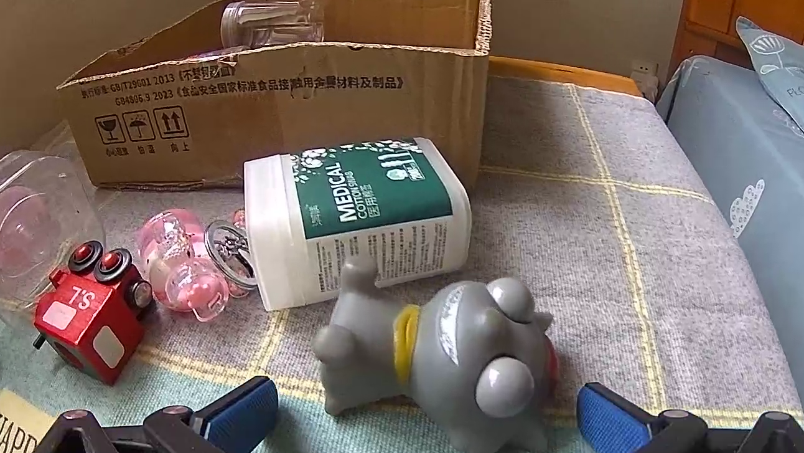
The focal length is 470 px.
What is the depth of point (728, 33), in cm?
87.9
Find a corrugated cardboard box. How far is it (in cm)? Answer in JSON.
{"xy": [165, 109], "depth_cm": 20.4}
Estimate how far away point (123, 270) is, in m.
0.154
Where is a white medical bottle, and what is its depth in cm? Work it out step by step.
Position in the image: (394, 202)
Edges: (248, 238), (467, 196)
Size in the image = sqrt((467 - 248)**2 + (238 - 196)**2) = 223 px
True size ~ 8.1 cm
Depth = focal length * true size / size in the image = 470 * 8.1 / 223 = 17.1 cm
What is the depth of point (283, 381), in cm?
15.6
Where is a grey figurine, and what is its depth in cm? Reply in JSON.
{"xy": [473, 356], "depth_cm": 11.1}
